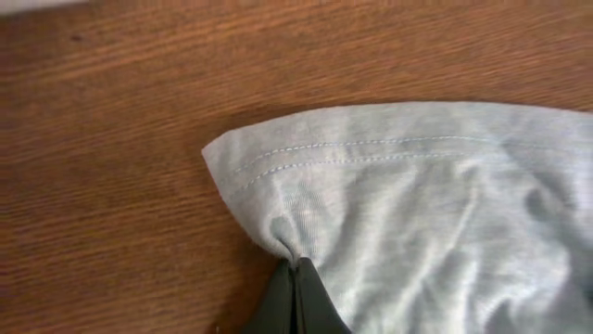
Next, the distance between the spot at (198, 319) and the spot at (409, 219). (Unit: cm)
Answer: about 8.4cm
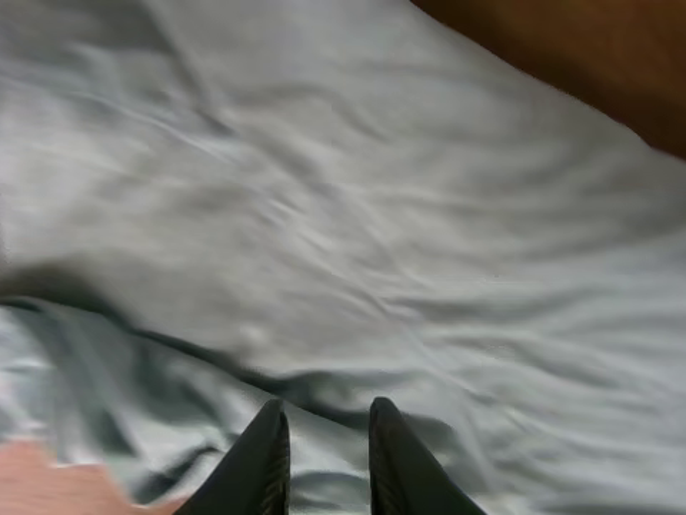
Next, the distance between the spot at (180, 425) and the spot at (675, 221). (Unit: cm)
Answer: about 16.4cm
